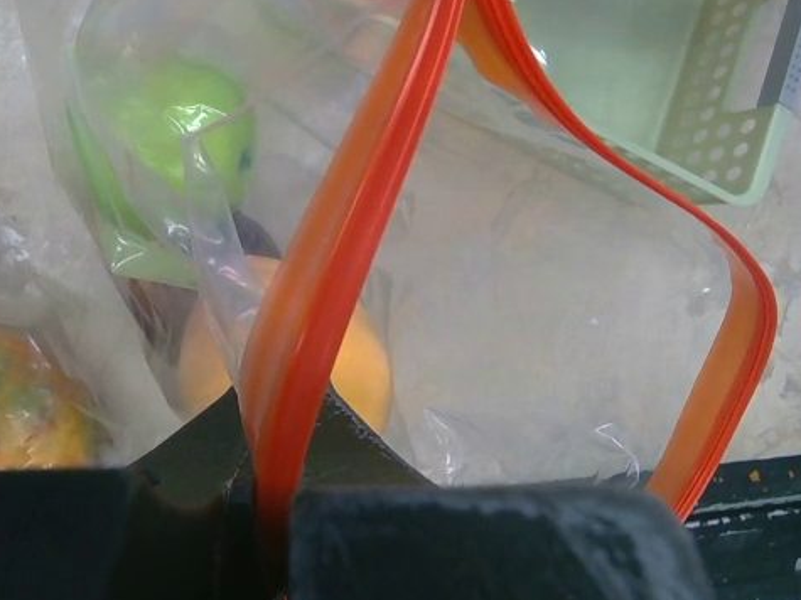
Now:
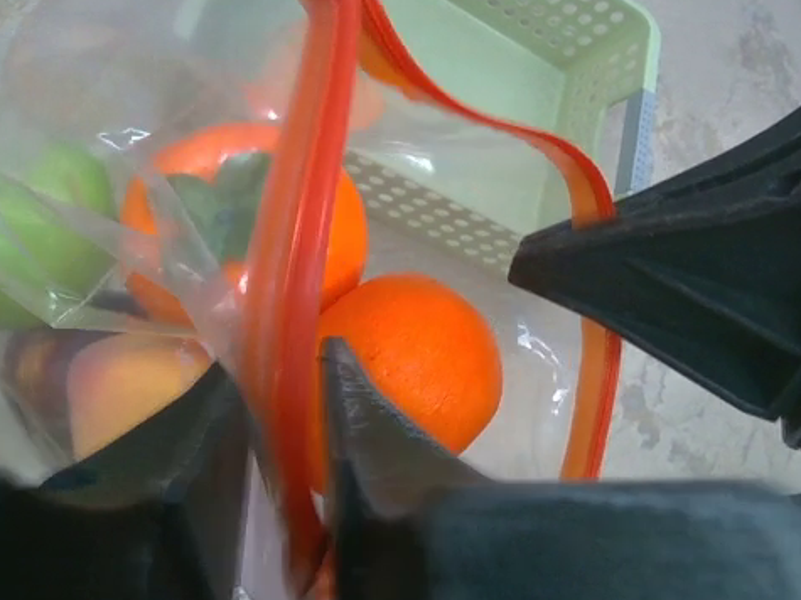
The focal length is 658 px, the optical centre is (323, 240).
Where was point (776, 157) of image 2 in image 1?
moved
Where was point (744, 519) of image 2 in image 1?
on the gripper
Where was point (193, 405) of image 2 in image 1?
on the gripper
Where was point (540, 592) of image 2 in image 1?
on the gripper
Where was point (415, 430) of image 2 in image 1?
on the gripper
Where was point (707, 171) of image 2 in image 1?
moved
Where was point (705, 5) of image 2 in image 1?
out of view
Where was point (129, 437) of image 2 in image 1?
on the gripper
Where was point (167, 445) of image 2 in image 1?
on the gripper
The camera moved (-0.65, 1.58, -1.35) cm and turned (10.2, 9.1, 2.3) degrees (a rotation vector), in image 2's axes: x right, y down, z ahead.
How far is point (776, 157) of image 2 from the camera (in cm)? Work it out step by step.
Same point in image 1: it moved, so can't triangulate
Depth ≈ 16.2 cm
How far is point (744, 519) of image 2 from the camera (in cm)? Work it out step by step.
Same point in image 1: it moves with the camera, so can't triangulate
Depth ≈ 3.1 cm
